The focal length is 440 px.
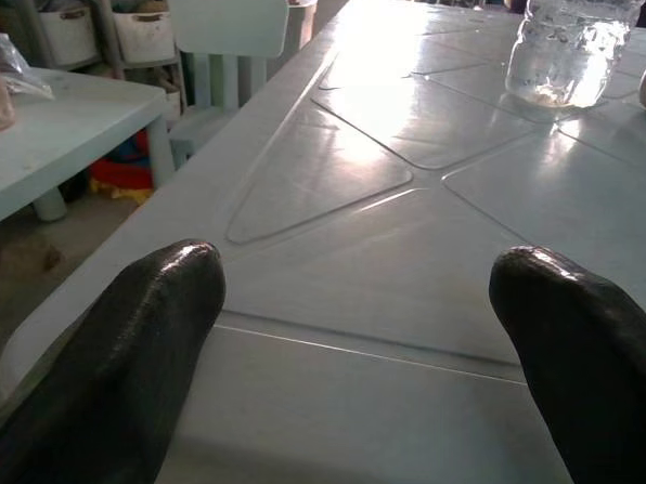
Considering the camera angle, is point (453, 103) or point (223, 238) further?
point (453, 103)

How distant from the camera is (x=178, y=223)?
0.144 metres

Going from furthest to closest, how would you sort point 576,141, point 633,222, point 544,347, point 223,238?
1. point 576,141
2. point 633,222
3. point 223,238
4. point 544,347

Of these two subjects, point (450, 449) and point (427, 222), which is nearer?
point (450, 449)

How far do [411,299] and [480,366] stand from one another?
0.085 feet

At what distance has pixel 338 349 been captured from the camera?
4.15 inches

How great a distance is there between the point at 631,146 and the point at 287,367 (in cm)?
24.3

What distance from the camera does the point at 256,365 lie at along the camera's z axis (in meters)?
0.099

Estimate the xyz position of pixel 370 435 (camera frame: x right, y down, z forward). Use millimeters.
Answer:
(9, 39, 88)

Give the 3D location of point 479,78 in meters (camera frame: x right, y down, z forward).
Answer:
(0.121, -0.126, 0.336)

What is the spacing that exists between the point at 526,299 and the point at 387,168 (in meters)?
0.113

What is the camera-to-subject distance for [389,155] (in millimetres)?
203

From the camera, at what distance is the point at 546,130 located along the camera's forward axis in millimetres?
250

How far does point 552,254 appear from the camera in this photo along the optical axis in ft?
0.294

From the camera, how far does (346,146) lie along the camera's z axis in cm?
20.8

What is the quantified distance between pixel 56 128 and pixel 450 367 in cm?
92.3

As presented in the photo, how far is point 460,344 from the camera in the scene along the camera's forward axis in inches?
4.28

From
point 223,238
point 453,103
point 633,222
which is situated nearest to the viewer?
point 223,238

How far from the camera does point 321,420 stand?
0.089 meters

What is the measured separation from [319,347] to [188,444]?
3.6 cm

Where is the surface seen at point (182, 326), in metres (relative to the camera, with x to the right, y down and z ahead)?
(-0.026, 0.016, 0.082)

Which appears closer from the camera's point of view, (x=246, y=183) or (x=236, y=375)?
(x=236, y=375)

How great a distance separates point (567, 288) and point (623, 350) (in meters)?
0.015
